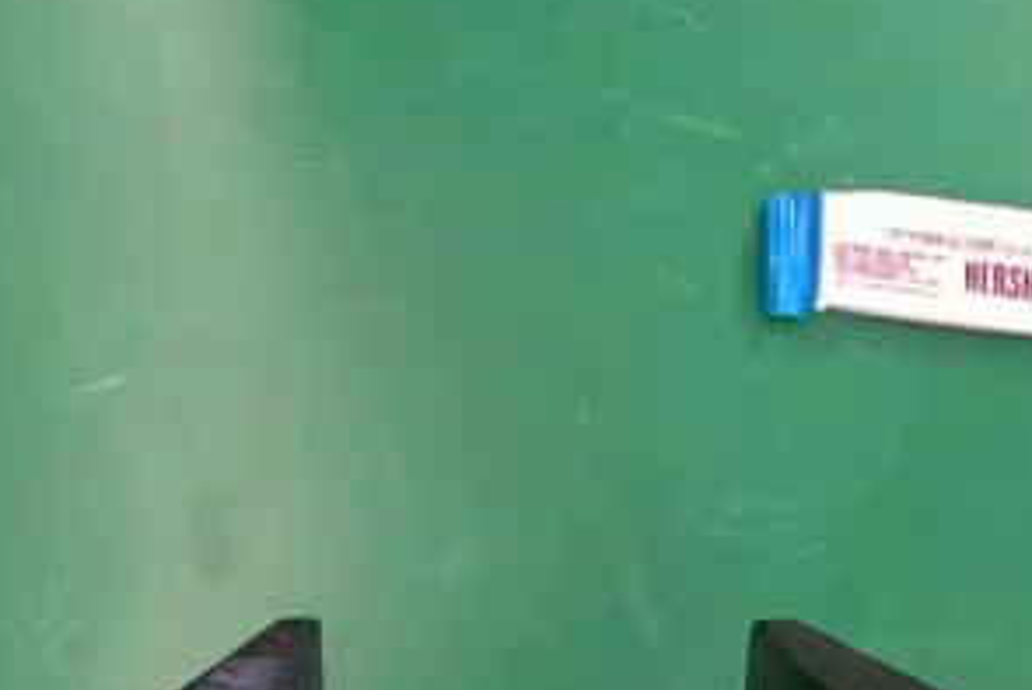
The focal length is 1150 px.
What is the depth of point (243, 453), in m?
0.275
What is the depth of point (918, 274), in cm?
27.8
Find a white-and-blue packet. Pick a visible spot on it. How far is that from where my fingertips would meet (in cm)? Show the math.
Where the fingertips would meet: pixel (569, 687), depth ~ 10.9 cm
White-and-blue packet: pixel (960, 260), depth ~ 27.9 cm
Forward = object depth - fingertip depth = 27.9 - 10.9 = 17.0 cm
Right of the fingertips ~ 11.3 cm
Down from the fingertips ~ -7.5 cm
Distance = sqrt(forward**2 + right**2 + down**2) = sqrt(17.0**2 + 11.3**2 + (-7.5)**2) = 21.7 cm
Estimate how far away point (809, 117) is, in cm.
29.6
